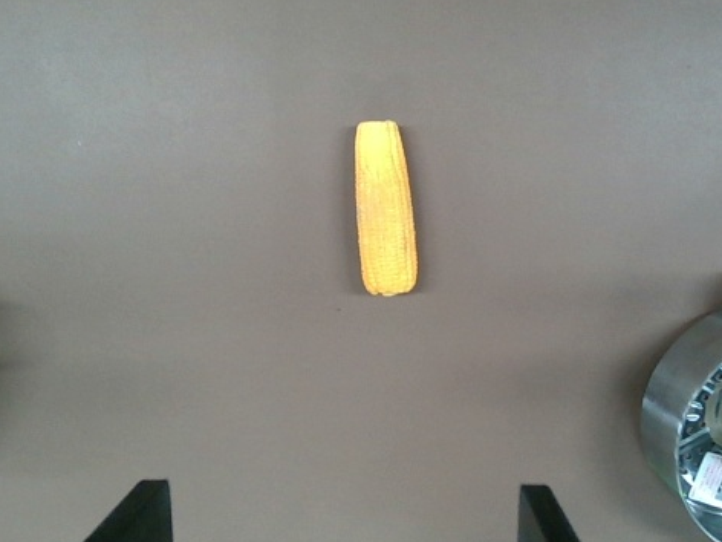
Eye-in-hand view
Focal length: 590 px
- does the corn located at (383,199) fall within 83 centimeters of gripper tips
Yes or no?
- Yes
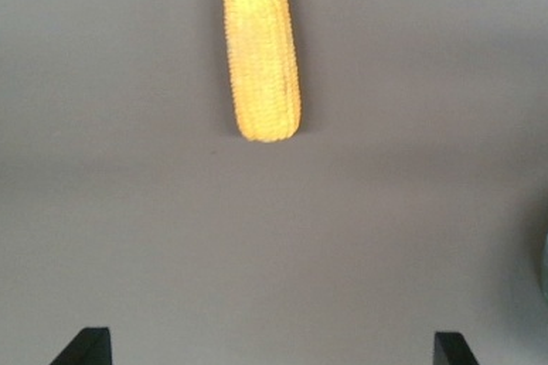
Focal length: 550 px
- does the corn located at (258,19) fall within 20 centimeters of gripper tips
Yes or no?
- No
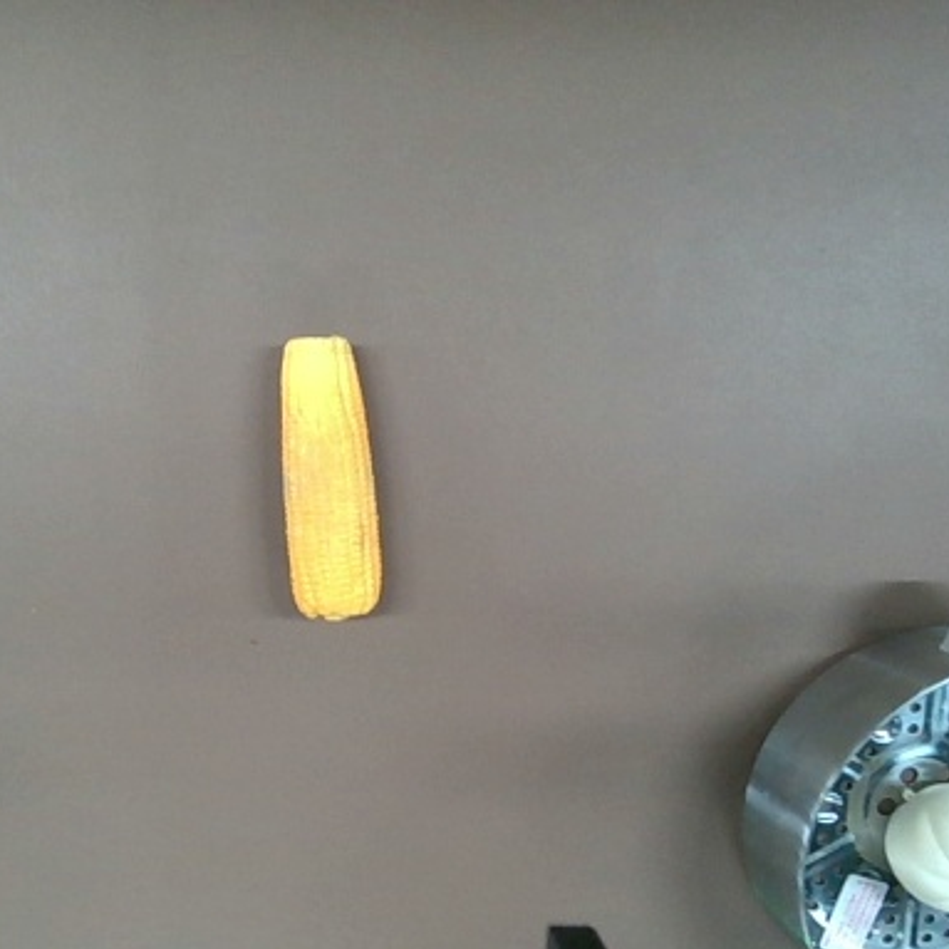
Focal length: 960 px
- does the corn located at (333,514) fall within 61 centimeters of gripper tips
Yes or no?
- Yes
